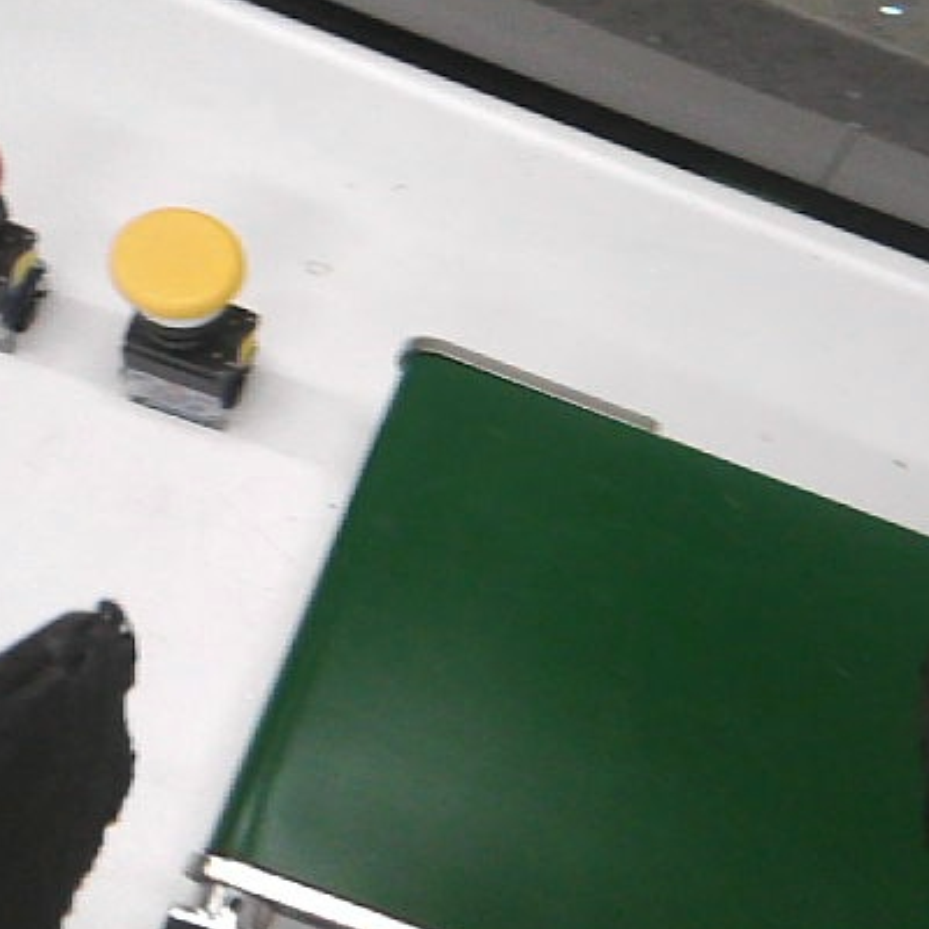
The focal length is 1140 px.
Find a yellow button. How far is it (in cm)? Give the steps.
Pixel: (175, 261)
Opposite edges: (110, 264), (242, 264)
Size in pixels = 242 − 110 = 132 px
True size ≈ 3.7 cm
Distance from the camera = focal length × true size / size in pixels = 1140 × 3.7 / 132 = 32.0 cm
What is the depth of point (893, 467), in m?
0.439
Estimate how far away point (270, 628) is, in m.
0.361
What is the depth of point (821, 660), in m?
0.321
